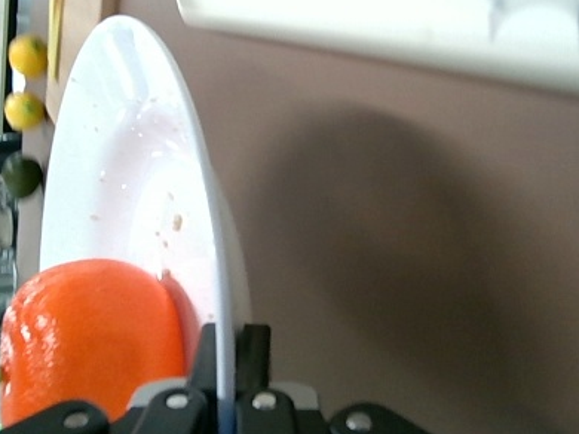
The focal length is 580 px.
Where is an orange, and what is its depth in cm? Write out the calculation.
Location: (89, 326)
Opposite edges: (0, 345), (180, 333)
Span in pixels = √((180 - 0)² + (345 - 333)²) = 180 px
Actual span ≈ 6.1 cm
Depth = focal length · actual span / span in pixels = 580 · 6.1 / 180 = 19.7 cm
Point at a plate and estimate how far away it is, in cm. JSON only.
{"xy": [132, 192], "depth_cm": 25.0}
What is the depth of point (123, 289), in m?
0.202
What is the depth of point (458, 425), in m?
0.175
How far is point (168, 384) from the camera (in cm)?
13.1
